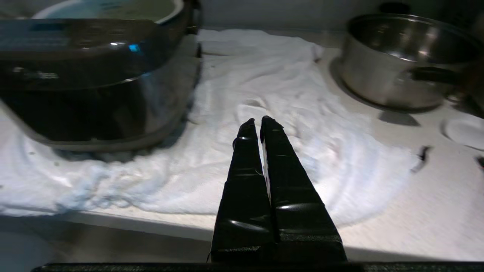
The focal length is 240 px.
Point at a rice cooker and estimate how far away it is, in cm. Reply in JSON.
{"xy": [100, 74], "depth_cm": 25.7}
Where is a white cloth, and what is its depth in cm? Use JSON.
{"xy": [262, 81], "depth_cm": 53.8}
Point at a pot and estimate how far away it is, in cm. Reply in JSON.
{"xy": [409, 52], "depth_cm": 57.3}
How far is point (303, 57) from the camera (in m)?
0.601
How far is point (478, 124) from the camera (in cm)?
46.8
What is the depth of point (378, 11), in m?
0.630
